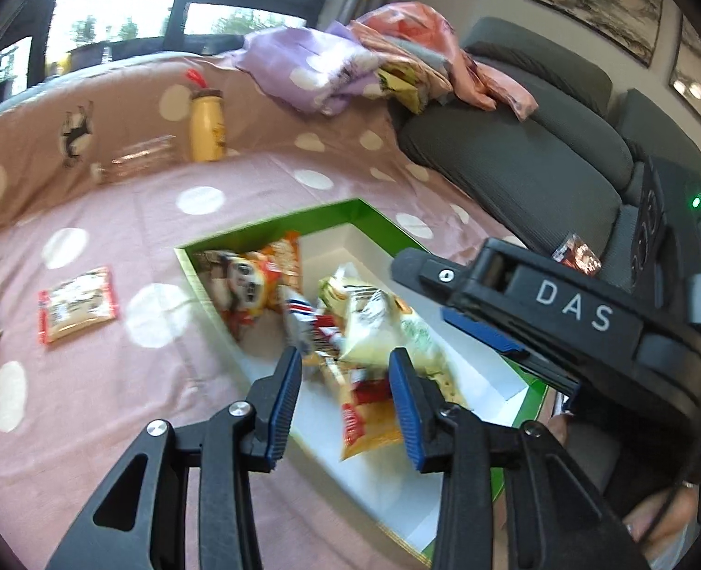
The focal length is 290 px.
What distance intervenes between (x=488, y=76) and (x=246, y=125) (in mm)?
646

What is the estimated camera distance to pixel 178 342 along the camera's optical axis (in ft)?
0.661

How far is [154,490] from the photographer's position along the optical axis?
40 mm

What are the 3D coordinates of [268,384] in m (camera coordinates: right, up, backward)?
(-0.027, -0.033, -0.089)

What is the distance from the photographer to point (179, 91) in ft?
1.152

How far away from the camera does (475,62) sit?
0.586 meters

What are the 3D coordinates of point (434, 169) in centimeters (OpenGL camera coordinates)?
(22.7, 31.0, -70.3)

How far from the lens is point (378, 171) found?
58.8 cm

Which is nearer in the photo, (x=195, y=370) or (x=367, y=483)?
(x=367, y=483)

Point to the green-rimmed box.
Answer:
[376, 214]

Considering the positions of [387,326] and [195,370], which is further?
[195,370]

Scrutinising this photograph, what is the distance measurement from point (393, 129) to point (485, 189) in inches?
11.84

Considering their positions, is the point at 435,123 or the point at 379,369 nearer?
the point at 379,369

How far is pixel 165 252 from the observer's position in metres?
0.257

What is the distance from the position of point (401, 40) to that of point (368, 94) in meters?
0.239

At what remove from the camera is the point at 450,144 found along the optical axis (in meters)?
0.662

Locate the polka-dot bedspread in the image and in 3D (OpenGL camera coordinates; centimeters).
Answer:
(115, 351), at (-19.4, -5.5, -17.2)

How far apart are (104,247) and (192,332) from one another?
0.555 feet

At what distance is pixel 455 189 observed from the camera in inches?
26.49
